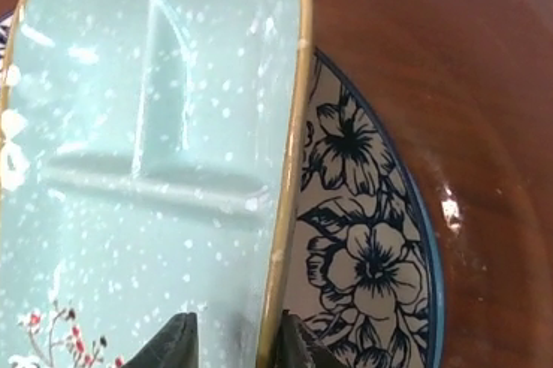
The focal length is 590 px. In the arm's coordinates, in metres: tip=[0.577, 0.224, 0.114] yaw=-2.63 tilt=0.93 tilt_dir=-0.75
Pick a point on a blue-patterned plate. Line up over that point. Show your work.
Blue-patterned plate: pixel (366, 274)
Going straight down, the gripper lands at: (240, 323)
Error right in the image ≈ 0.025 m
Error up in the image ≈ 0.012 m
Image right, in the arm's axes = (cos(yaw), sin(yaw)) = (cos(-2.63), sin(-2.63)) = (-0.872, -0.490)
Image up, in the arm's axes = (-sin(yaw), cos(yaw)) = (0.490, -0.872)
Move = error right × image right + error up × image up = 0.025 × (-0.872, -0.490) + 0.012 × (0.490, -0.872) = (-0.016, -0.023) m
Target = tip + move = (0.577, 0.224) + (-0.016, -0.023) = (0.561, 0.201) m
Length of the move = √((-0.016)² + (-0.023)²) = 0.028 m
Already lined up (within 0.02 m)? 0.028 ≥ 0.02, so no
